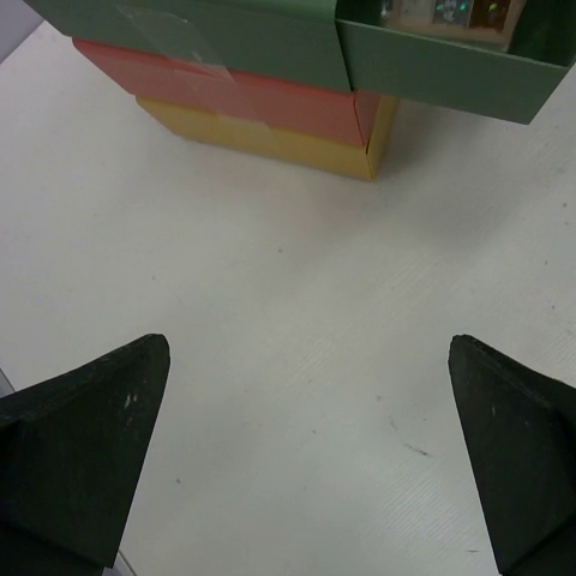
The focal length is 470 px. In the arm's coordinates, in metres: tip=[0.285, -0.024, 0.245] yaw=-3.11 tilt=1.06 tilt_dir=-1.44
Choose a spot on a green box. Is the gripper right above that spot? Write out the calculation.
Green box: pixel (334, 45)
Where the gripper would land: (374, 361)
Offset right in the image ≈ 0.003 m
Offset up in the image ≈ 0.144 m
Image right, in the arm's axes = (cos(yaw), sin(yaw)) = (cos(-3.11), sin(-3.11)) = (-1.000, -0.032)
Image up, in the arm's axes = (-sin(yaw), cos(yaw)) = (0.032, -1.000)
Move = offset right × image right + offset up × image up = 0.003 × (-1.000, -0.032) + 0.144 × (0.032, -1.000) = (0.002, -0.144) m
Target = tip + move = (0.285, -0.024) + (0.002, -0.144) = (0.287, -0.168) m
Distance to move = √(0.002² + (-0.144)²) = 0.144 m
Lined up (within 0.02 m)? 0.144 ≥ 0.02, so no
